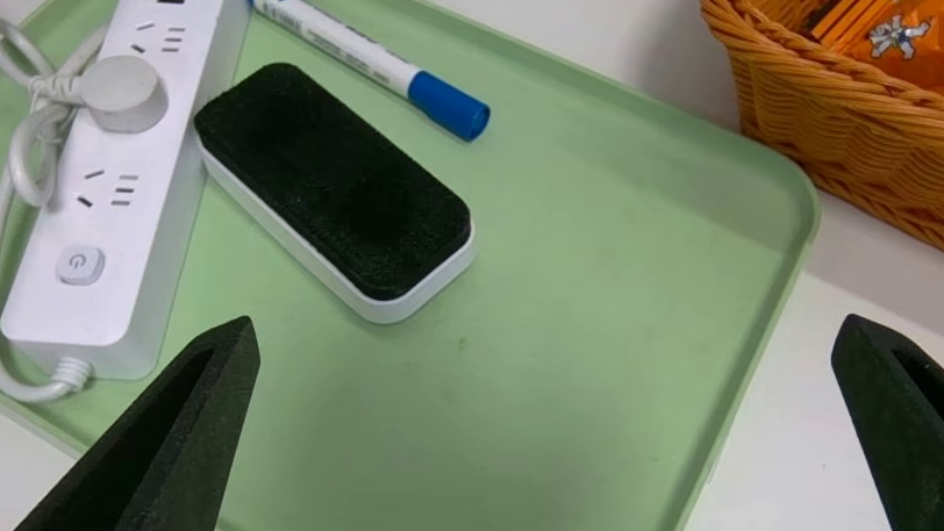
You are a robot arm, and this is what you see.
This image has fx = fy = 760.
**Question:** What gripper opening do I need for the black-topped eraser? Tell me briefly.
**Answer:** Somewhere near 6.1 cm.

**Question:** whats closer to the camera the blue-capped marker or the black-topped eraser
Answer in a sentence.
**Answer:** That would be the black-topped eraser.

